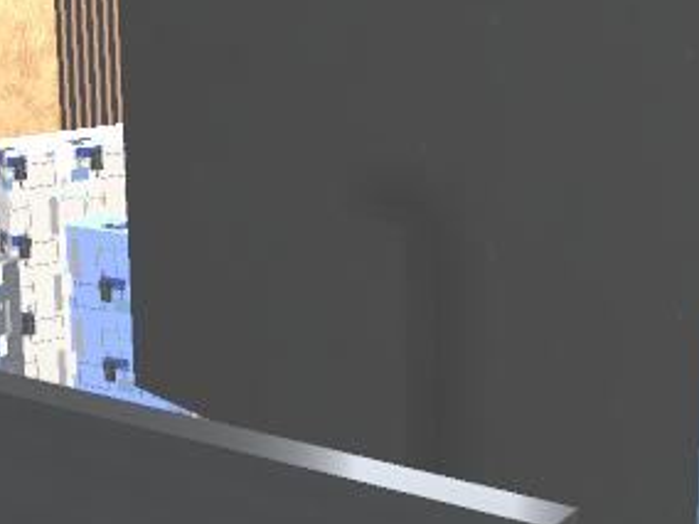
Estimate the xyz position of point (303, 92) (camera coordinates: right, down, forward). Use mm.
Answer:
(-27, -101, 1234)

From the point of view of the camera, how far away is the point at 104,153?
1629 millimetres

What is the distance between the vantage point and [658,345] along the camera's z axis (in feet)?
3.473

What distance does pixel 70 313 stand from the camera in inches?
62.30

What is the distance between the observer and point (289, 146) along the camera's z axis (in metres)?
1.255

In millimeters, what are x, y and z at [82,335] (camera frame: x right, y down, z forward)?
(-204, 57, 1583)

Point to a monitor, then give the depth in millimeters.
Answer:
(463, 200), 1147 millimeters

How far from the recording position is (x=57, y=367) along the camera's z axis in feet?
5.439

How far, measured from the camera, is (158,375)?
1.416 metres

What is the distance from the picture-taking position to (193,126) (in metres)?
1.327

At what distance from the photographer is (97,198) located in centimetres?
163.6
